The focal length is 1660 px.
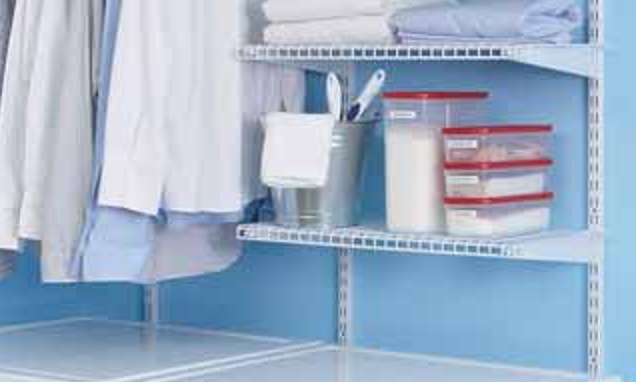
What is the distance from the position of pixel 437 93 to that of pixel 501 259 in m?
0.39

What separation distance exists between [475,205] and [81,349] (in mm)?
879

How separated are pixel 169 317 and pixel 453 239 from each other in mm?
1022

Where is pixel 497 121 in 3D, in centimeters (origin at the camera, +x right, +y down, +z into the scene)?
(34, -13, 319)

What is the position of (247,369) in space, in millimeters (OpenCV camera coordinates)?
(-130, 325, 3045)

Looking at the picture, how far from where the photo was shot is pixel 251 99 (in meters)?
3.21

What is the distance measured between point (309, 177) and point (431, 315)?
46cm

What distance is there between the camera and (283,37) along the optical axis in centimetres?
311

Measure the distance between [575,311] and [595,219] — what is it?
0.18 m

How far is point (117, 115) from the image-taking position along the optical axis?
9.81 feet

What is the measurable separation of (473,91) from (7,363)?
102cm

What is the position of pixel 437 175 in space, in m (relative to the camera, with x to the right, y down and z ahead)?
(0.21, -0.03, 2.97)

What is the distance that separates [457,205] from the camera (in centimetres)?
290

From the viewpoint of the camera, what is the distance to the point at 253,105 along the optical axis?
3217mm

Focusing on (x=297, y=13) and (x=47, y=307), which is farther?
(x=47, y=307)

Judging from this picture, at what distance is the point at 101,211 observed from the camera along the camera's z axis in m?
3.01

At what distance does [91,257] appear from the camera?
3.01 metres

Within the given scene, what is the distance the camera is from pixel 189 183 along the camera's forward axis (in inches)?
121

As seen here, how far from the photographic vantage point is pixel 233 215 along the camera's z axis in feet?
10.3

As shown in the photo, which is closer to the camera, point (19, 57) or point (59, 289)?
point (19, 57)
